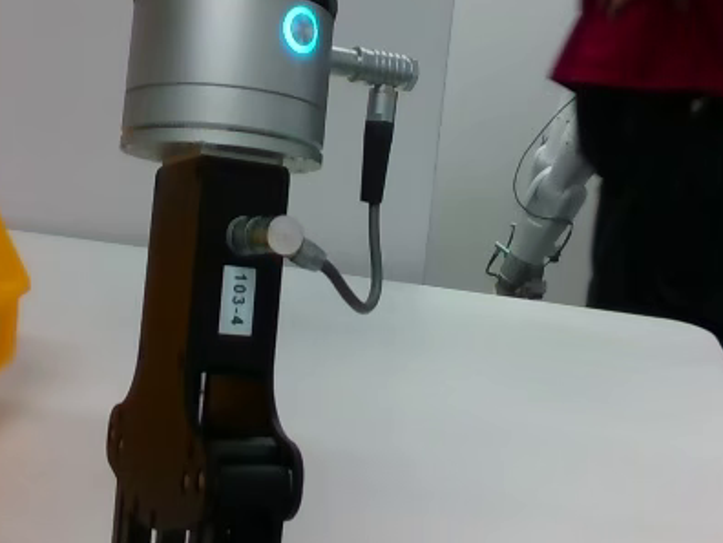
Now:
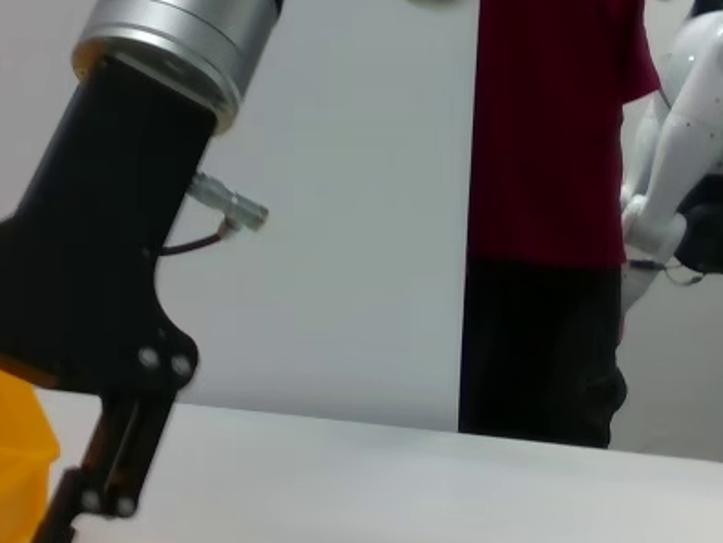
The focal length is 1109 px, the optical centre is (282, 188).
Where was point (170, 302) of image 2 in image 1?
hidden
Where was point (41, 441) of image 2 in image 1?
[10, 272]
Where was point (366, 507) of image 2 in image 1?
[332, 351]
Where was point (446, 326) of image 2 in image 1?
[420, 180]
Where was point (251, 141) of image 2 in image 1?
out of view
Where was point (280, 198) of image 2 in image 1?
hidden
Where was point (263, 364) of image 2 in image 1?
hidden
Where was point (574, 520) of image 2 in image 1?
[535, 371]
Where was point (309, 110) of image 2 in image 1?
out of view
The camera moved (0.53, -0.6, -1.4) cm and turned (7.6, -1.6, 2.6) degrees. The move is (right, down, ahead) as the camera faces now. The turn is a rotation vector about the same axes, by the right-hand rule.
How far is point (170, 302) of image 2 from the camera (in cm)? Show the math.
In image 1: hidden, so can't triangulate
Depth ≈ 86.1 cm
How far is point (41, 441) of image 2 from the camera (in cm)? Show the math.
In image 1: (10, 272)
Lens distortion: small
Corrected for the turn = (10, 272) rotated by (-7.6, 1.6, -2.6) degrees = (45, 433)
Shift in y = 433 − 441 = -8 px, too small to triangulate
Depth ≈ 51.9 cm
